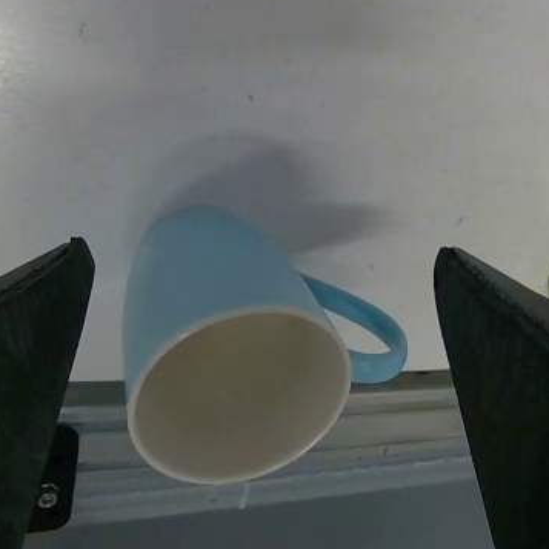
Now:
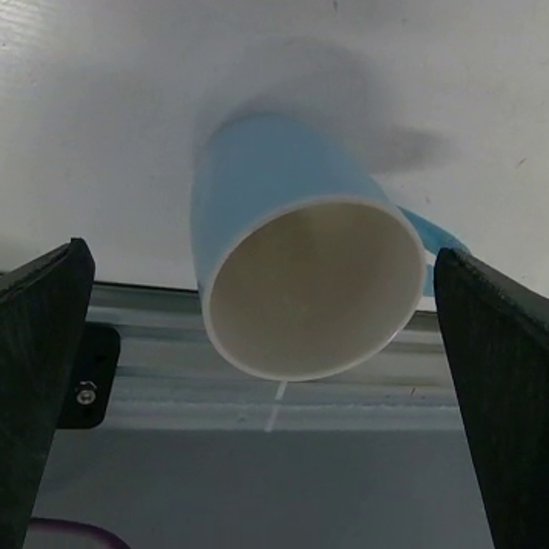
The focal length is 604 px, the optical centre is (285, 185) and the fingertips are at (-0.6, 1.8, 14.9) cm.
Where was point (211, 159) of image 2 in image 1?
[145, 255]
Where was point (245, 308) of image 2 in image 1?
[175, 415]
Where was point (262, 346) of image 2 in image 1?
[198, 451]
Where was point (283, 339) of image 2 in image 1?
[220, 439]
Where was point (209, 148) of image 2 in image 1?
[143, 245]
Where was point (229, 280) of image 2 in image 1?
[158, 387]
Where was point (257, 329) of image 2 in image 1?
[192, 433]
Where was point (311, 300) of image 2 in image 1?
[249, 395]
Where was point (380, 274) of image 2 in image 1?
[311, 367]
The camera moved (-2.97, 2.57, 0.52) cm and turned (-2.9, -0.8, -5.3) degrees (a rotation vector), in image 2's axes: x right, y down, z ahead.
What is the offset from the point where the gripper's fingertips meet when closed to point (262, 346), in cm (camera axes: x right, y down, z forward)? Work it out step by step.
Same point in image 1: (198, 451)
Lens distortion: small
With the camera's turn undone = (198, 451) rotated by (2.9, 0.8, 5.3) degrees = (186, 406)
Parallax in x = 186 - 262 = -76 px
Pixels from centre = 186 - 285 = -99 px
Depth = (focal length · move right - pixels from centre · move ahead) / parallax = (604 · (-2.97) - (-99) · 0.52) / (-76) = (-1793.88 - (-51.48)) / (-76) = -1742.4 / (-76) = 22.9 cm
Right of the camera = (x - centre x) · depth / focal length = (262 - 285) · 22.9 / 604 = -0.9 cm
Down from the camera = (y - centre y) · depth / focal length = (346 - 185) · 22.9 / 604 = 6.1 cm
Offset = (right, down, depth) - fingertips = (-0.9, 6.1, 22.9) - (-0.6, 1.8, 14.9) = (-0.3, 4.3, 8.0) cm
Would the fingertips close on that exact spot? no
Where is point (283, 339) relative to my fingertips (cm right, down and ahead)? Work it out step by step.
Same point in image 1: (220, 439)
Lens distortion: small
With the camera's turn undone = (220, 439) rotated by (2.9, 0.8, 5.3) degrees = (208, 397)
Parallax in x = 208 - 283 = -75 px
Pixels from centre = 208 - 285 = -77 px
Depth = (focal length · move right - pixels from centre · move ahead) / parallax = (604 · (-2.97) - (-77) · 0.52) / (-75) = (-1793.88 - (-40.04)) / (-75) = -1753.84 / (-75) = 23.4 cm
Right of the camera = (x - centre x) · depth / focal length = (283 - 285) · 23.4 / 604 = -0.1 cm
Down from the camera = (y - centre y) · depth / focal length = (339 - 185) · 23.4 / 604 = 6.0 cm
Offset = (right, down, depth) - fingertips = (-0.1, 6.0, 23.4) - (-0.6, 1.8, 14.9) = (0.5, 4.2, 8.5) cm
Would the fingertips close on that exact spot? no
